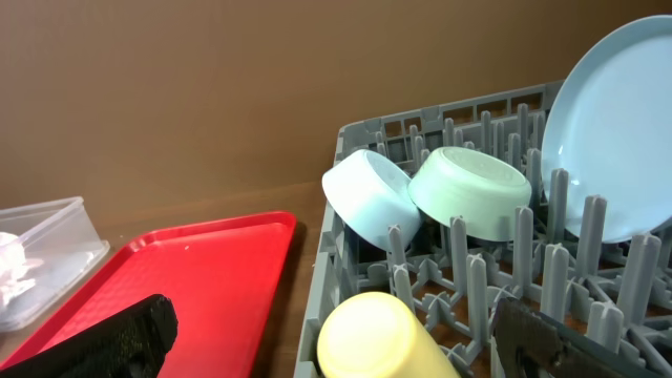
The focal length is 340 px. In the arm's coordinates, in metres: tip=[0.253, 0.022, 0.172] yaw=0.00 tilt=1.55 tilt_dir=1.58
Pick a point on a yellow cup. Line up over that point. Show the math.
Yellow cup: pixel (376, 344)
Spot straight below the gripper: below the image
Gap right in the image ≈ 0.005 m
Gap up in the image ≈ 0.051 m
Image right, in the arm's axes = (cos(yaw), sin(yaw)) = (cos(0.00), sin(0.00)) = (1.000, 0.000)
Image up, in the arm's axes = (-sin(yaw), cos(yaw)) = (0.000, 1.000)
Move = gap right × image right + gap up × image up = 0.005 × (1.000, 0.000) + 0.051 × (0.000, 1.000) = (0.005, 0.051) m
Goal = tip + move = (0.253, 0.022) + (0.005, 0.051) = (0.258, 0.073) m
Length of the move = √(0.005² + 0.051²) = 0.051 m
Lined up before the move (within 0.02 m)? 0.051 ≥ 0.02, so no
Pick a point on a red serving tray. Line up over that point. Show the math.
Red serving tray: pixel (211, 263)
Spot straight below the gripper: below the image
Gap right in the image ≈ -0.216 m
Gap up in the image ≈ 0.310 m
Image right, in the arm's axes = (cos(yaw), sin(yaw)) = (cos(0.00), sin(0.00)) = (1.000, 0.000)
Image up, in the arm's axes = (-sin(yaw), cos(yaw)) = (0.000, 1.000)
Move = gap right × image right + gap up × image up = -0.216 × (1.000, 0.000) + 0.310 × (0.000, 1.000) = (-0.216, 0.310) m
Goal = tip + move = (0.253, 0.022) + (-0.216, 0.310) = (0.037, 0.332) m
Length of the move = √((-0.216)² + 0.310²) = 0.378 m
Lined up before the move (within 0.02 m)? 0.378 ≥ 0.02, so no
